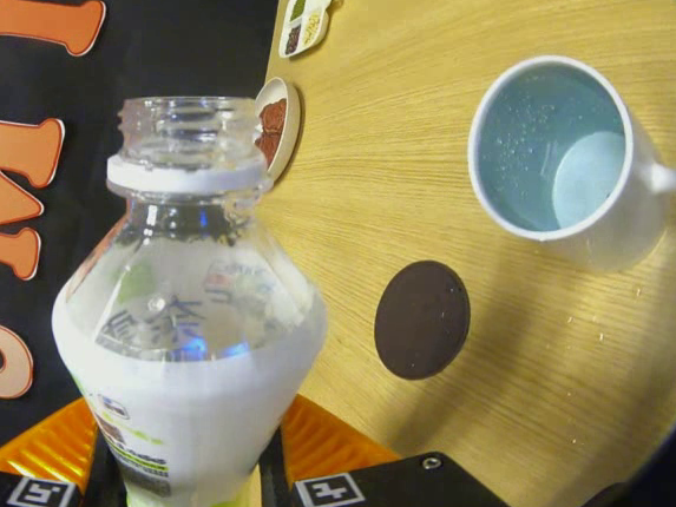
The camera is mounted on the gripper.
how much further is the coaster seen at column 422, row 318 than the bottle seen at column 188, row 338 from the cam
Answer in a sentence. Compared with the bottle seen at column 188, row 338, the coaster seen at column 422, row 318 is farther from the lens by 10.4 inches.
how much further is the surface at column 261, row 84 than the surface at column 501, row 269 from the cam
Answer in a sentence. Compared with the surface at column 501, row 269, the surface at column 261, row 84 is farther from the lens by 17.2 inches.
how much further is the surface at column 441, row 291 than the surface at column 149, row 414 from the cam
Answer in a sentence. Compared with the surface at column 149, row 414, the surface at column 441, row 291 is farther from the lens by 10.1 inches.
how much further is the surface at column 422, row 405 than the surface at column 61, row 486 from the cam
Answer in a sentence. Compared with the surface at column 61, row 486, the surface at column 422, row 405 is farther from the lens by 9.7 inches.
